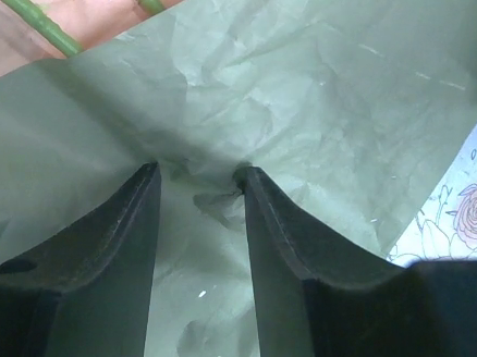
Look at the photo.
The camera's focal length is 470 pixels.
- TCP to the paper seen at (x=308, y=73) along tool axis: 2.8 centimetres
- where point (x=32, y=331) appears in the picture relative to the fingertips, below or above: below
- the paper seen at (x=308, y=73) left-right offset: right: 3.4 centimetres
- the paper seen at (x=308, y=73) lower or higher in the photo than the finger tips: higher
